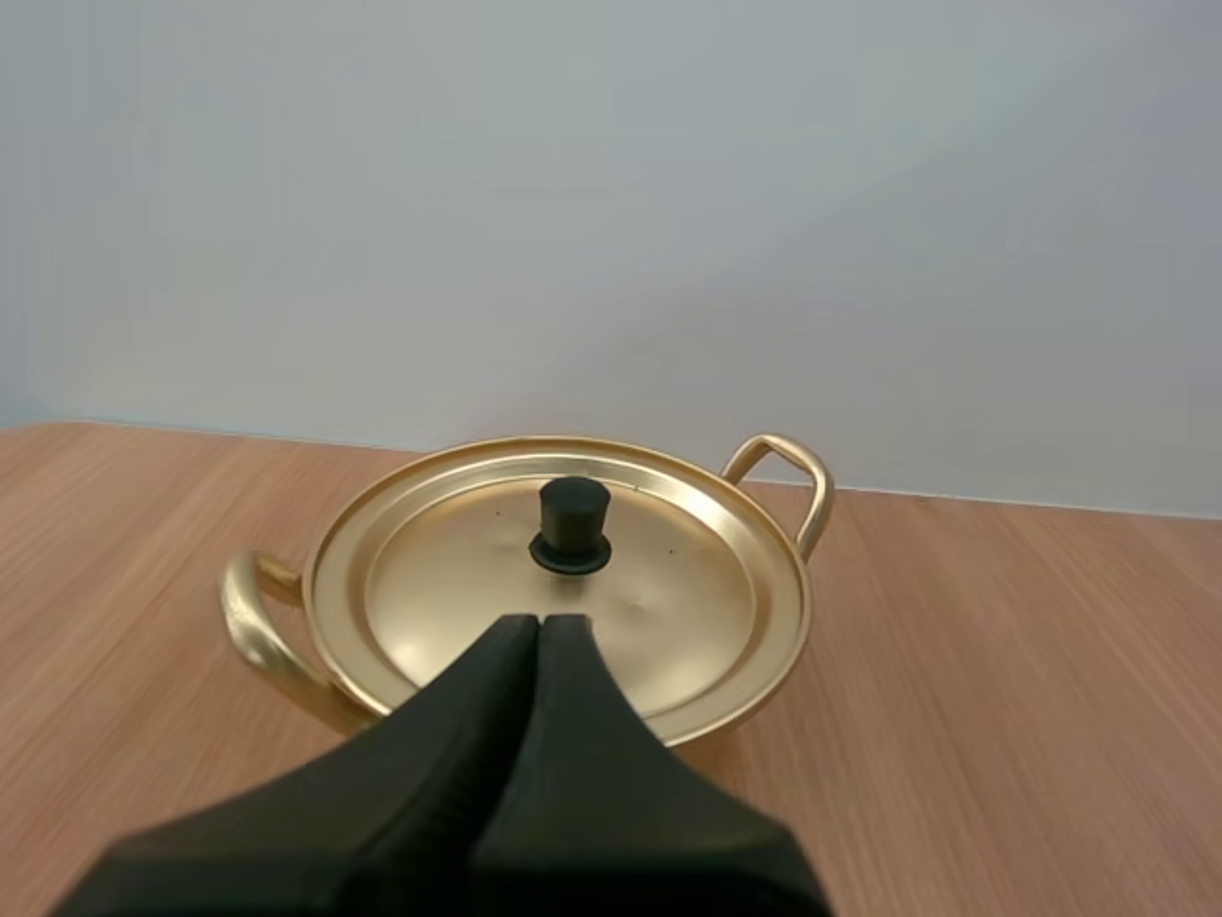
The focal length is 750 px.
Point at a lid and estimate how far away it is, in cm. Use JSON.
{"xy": [625, 535], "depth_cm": 26.5}
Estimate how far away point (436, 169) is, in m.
0.362
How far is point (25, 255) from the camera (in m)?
0.387
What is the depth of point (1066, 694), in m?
0.316
